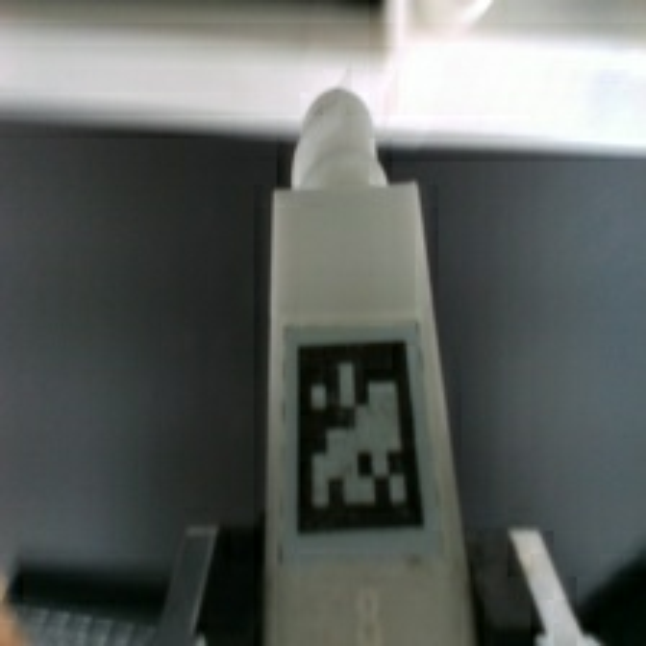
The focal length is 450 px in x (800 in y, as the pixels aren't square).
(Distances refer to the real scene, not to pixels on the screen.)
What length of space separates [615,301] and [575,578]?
18.6 centimetres

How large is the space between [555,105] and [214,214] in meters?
0.175

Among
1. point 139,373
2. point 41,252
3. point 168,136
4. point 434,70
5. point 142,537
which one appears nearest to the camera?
point 434,70

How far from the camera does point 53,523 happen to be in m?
0.413

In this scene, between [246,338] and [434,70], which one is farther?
[246,338]

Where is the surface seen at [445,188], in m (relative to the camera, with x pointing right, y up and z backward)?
(0.062, 0.038, -0.241)

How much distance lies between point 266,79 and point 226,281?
0.107 meters

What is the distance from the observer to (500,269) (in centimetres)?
26.1

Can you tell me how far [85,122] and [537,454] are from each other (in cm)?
31.2

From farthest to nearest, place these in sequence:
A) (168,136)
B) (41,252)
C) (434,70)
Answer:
1. (41,252)
2. (168,136)
3. (434,70)

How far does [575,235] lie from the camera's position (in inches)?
9.86

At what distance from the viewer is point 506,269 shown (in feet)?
0.858

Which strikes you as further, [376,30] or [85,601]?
[85,601]

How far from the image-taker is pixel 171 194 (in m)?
0.257

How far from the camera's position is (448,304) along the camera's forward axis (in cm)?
27.4

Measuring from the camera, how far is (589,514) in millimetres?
352

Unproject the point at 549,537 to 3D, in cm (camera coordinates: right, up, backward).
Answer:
(17.9, -10.0, -36.9)

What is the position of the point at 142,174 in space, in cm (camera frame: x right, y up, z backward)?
(-10.2, 4.5, -25.3)

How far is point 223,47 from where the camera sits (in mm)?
186

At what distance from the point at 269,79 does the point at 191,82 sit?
0.033m

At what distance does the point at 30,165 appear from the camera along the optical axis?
0.839 feet

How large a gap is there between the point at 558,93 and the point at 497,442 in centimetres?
17.4

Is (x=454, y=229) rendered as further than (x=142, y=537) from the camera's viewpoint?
No
